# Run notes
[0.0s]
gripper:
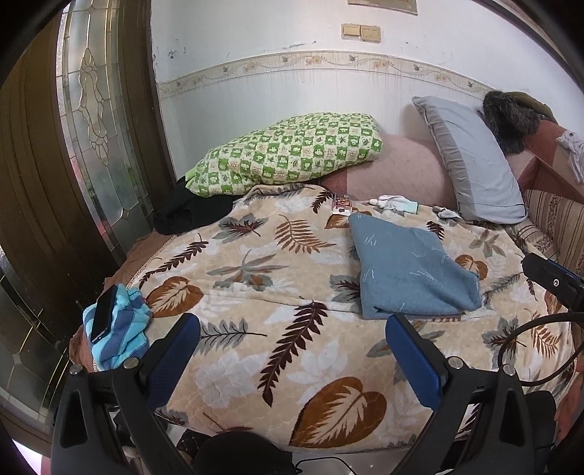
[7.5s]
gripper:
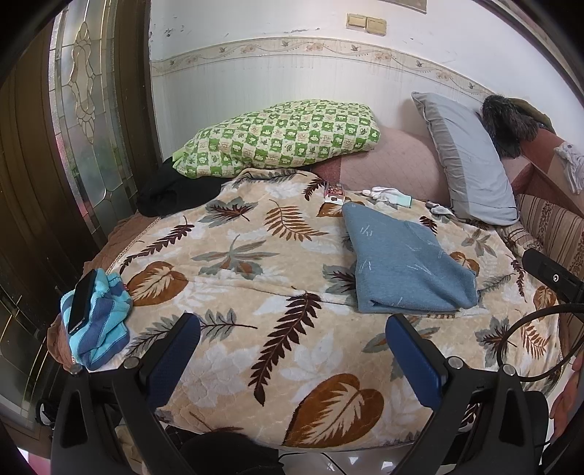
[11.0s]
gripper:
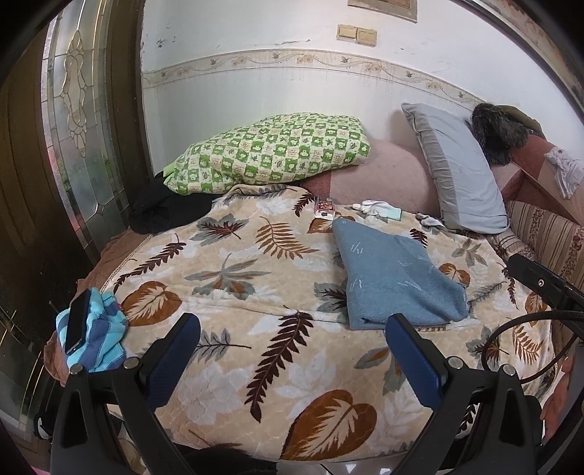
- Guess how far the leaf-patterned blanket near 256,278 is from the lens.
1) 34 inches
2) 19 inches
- 2)
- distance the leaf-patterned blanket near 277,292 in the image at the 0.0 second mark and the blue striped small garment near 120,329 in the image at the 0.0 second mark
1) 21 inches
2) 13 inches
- 2)
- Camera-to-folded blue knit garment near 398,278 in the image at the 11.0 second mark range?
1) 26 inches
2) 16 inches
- 2)
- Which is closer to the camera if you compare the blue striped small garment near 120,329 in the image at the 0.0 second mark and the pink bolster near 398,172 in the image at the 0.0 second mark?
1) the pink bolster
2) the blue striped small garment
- 2)
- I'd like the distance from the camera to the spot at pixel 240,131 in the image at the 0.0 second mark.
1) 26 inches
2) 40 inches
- 2)
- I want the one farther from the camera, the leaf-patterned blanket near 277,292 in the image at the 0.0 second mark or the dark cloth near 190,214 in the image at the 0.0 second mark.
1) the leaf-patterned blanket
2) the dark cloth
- 2)
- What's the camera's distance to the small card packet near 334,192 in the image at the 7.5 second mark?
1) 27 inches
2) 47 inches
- 1)
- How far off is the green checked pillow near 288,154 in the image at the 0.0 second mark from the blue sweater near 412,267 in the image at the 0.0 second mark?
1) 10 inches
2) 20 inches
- 2)
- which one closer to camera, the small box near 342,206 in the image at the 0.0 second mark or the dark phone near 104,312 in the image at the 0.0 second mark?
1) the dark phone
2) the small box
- 1)
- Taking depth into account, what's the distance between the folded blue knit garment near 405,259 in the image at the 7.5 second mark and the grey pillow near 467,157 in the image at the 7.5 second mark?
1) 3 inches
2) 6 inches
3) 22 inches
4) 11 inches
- 3)
